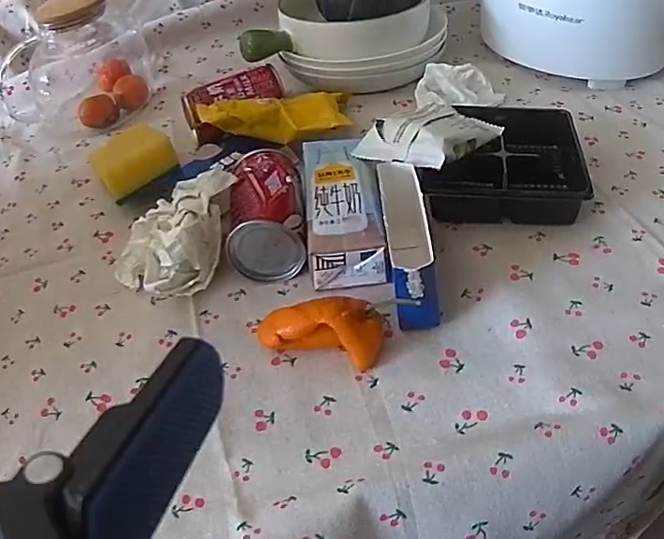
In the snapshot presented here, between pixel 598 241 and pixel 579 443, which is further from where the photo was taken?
pixel 598 241

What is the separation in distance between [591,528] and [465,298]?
17.9 centimetres

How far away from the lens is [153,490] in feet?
0.297

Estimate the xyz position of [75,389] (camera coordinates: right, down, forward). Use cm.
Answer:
(-16.3, 7.8, 33.1)

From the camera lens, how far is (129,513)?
83mm

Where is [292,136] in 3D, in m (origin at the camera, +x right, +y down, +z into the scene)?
(-0.032, -0.100, 0.434)

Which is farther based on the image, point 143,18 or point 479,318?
point 143,18

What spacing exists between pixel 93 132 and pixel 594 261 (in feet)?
1.558

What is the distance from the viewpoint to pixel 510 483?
0.838 feet

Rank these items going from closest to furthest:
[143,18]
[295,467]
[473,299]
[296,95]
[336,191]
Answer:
[295,467] → [473,299] → [336,191] → [296,95] → [143,18]

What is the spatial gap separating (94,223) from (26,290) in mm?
80

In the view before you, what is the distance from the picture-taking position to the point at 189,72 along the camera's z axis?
59.6cm

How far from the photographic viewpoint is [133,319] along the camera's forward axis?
367 millimetres

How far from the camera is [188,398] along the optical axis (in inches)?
4.19

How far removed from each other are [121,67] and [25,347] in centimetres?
34.8

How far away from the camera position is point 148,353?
34.6cm

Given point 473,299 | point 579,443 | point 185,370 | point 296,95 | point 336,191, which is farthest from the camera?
point 296,95

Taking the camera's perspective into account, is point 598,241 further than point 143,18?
No

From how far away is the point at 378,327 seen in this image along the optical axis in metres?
0.321

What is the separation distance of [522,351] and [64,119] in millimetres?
517

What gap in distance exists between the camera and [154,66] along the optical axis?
612 millimetres

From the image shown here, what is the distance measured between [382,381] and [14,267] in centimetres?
30.5

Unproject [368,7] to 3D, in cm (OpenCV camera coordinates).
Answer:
(2.6, -23.7, 48.4)
